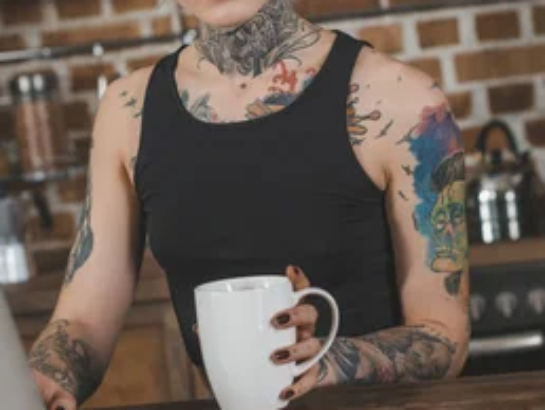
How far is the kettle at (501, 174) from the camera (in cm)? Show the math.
Endpoints: (499, 118), (505, 241)
True span ~ 24.2 cm
Span in pixels = sqrt((505 - 499)**2 + (241 - 118)**2) = 123 px
Focal length ~ 1550 px
Distance from the camera = focal length * true span / span in pixels = 1550 * 24.2 / 123 = 305.0 cm
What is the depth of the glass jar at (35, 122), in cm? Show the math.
Endpoints: (32, 71), (46, 173)
True span ~ 22.7 cm
Span in pixels = sqrt((46 - 32)**2 + (173 - 71)**2) = 103 px
Distance from the camera = focal length * true span / span in pixels = 1550 * 22.7 / 103 = 341.6 cm
